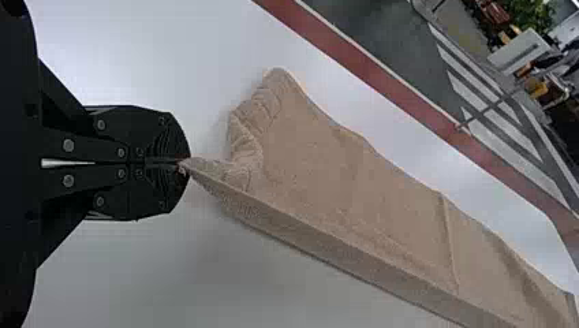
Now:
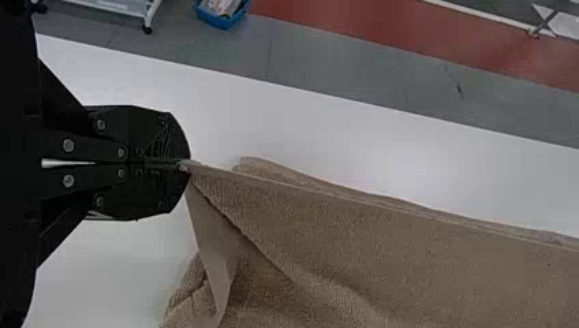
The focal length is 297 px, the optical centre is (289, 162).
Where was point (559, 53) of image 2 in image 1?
[471, 149]
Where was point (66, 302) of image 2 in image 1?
[202, 90]
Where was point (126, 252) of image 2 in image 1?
[233, 83]
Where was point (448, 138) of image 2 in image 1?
[403, 120]
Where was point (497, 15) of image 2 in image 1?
[437, 105]
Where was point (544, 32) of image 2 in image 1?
[465, 130]
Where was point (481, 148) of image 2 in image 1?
[419, 132]
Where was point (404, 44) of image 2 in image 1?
hidden
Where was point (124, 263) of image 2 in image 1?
[232, 88]
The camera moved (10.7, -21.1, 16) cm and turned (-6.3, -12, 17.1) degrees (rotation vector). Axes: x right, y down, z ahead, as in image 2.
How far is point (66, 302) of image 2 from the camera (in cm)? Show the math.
Same point in image 1: (202, 90)
Lens distortion: small
With the camera's turn undone = (202, 90) rotated by (6.3, 12, -17.1) degrees = (243, 78)
Parallax in y = 78 - 302 = -224 px
Pixels from centre = 78 - 162 = -84 px
Depth = (focal length × move down - pixels from centre × move ahead) / parallax = (297 × (-21.1) - (-84) × 16) / (-224) = (-6266.7 - (-1344)) / (-224) = -4922.7 / (-224) = 22.0 cm
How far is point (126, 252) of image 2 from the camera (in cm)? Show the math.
Same point in image 1: (233, 83)
Lens distortion: small
With the camera's turn undone = (233, 83) rotated by (6.3, 12, -17.1) degrees = (269, 61)
Parallax in y = 61 - 252 = -191 px
Pixels from centre = 61 - 162 = -101 px
Depth = (focal length × move down - pixels from centre × move ahead) / parallax = (297 × (-21.1) - (-101) × 16) / (-191) = (-6266.7 - (-1616)) / (-191) = -4650.7 / (-191) = 24.3 cm
